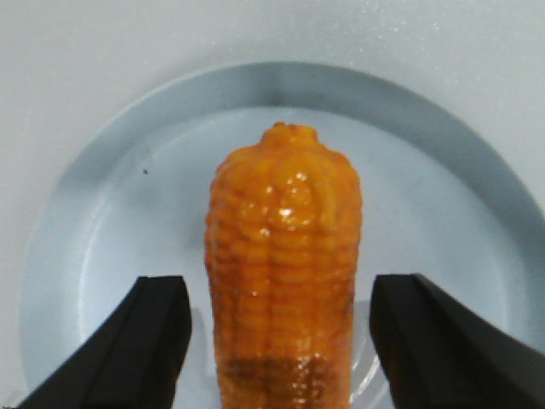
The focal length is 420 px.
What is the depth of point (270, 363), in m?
0.107
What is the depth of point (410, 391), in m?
0.085
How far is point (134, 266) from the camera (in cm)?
16.3
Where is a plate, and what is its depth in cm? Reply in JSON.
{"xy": [451, 216], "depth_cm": 15.0}
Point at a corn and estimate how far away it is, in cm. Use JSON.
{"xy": [284, 216], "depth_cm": 10.3}
